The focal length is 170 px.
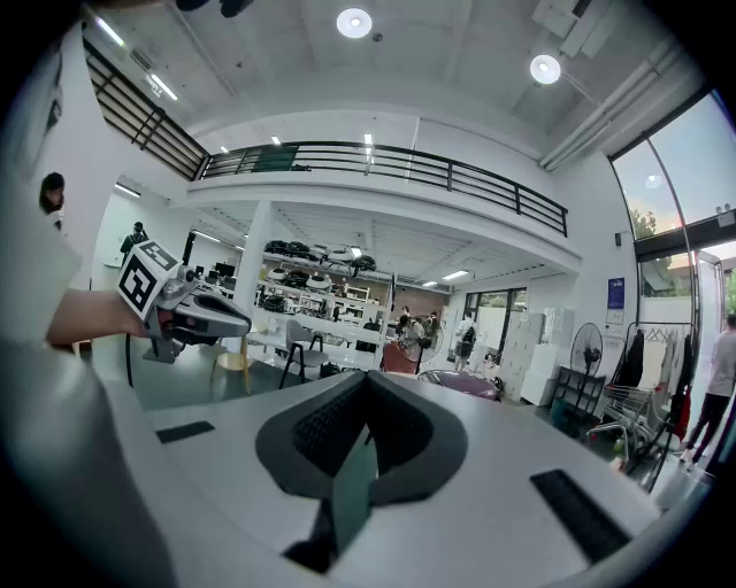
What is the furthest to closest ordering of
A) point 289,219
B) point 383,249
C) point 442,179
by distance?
point 383,249, point 289,219, point 442,179

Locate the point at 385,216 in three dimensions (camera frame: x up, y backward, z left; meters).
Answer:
(0.983, -2.253, -0.230)

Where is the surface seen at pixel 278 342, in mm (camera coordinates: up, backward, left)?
(-753, -2215, 1252)

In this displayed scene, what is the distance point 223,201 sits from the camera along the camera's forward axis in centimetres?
238.4

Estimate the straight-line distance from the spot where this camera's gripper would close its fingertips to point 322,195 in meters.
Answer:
2.574

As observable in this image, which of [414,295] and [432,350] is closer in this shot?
[432,350]

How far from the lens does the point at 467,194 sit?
92.88 inches

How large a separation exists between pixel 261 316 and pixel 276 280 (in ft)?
1.958

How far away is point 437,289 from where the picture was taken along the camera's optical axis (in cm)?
660.1

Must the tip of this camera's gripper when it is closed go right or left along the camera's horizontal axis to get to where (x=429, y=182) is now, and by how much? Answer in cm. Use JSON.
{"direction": "right", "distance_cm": 93.6}

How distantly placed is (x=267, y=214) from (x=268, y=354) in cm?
237.3

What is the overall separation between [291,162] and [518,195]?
3974 millimetres

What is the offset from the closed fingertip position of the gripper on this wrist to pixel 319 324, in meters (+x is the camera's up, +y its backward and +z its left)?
(-0.480, -2.419, 0.737)

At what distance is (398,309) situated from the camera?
666.8cm

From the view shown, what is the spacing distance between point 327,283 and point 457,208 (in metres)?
2.080

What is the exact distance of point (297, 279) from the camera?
232.5cm

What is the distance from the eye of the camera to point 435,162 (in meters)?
2.432

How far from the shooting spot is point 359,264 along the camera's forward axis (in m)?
2.254

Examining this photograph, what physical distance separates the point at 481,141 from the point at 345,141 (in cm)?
276.4

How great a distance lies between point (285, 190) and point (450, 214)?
2383 mm

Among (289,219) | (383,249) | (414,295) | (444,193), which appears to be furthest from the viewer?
(414,295)

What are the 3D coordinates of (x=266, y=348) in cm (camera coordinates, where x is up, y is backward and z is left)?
(-110.1, -285.0, 188.8)

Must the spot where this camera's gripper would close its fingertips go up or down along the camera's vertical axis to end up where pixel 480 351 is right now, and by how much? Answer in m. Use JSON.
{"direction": "down", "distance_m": 1.773}

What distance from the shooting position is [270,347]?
291.6cm

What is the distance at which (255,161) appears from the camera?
2547 millimetres

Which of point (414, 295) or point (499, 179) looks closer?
point (499, 179)

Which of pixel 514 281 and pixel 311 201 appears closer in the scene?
pixel 311 201
